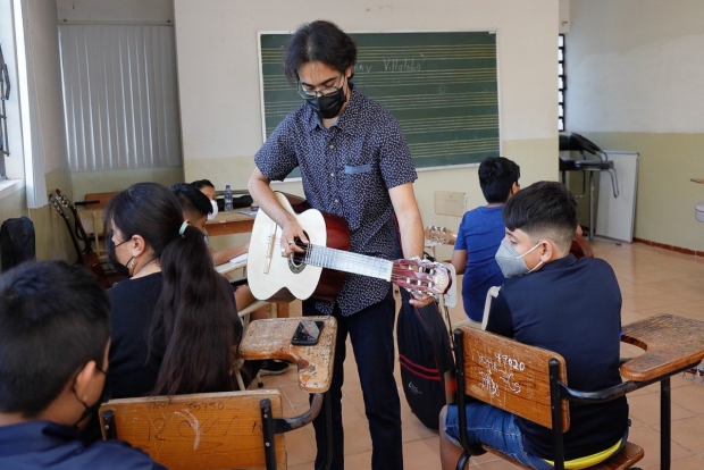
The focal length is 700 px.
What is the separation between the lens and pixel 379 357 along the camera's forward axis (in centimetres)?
213

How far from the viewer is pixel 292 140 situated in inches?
89.9

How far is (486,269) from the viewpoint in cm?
288

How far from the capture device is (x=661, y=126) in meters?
6.61

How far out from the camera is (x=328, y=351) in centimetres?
165

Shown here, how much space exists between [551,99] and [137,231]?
515 centimetres

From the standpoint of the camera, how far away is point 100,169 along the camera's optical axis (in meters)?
6.28

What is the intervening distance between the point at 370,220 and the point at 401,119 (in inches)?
149

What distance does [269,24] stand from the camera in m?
5.39

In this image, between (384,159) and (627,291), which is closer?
(384,159)

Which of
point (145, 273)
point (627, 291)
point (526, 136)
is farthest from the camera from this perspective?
point (526, 136)

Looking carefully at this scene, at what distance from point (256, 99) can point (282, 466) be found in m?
4.21

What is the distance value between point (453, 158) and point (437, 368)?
11.5 feet

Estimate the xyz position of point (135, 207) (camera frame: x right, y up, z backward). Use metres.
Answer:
(-0.55, 0.07, -1.79)

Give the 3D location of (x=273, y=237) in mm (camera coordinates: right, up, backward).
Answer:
(-282, -10, -2502)

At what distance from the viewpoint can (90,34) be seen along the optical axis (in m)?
6.12

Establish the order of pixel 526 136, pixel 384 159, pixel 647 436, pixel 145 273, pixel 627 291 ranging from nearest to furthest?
pixel 145 273 < pixel 384 159 < pixel 647 436 < pixel 627 291 < pixel 526 136

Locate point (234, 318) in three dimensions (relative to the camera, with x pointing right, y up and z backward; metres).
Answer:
(-0.29, -0.20, -1.71)

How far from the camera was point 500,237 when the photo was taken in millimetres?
2859

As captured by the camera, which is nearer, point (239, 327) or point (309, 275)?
point (239, 327)

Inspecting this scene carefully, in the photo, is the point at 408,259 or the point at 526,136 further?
the point at 526,136

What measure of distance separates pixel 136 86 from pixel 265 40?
1566 mm

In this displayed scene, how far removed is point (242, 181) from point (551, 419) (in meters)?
4.13
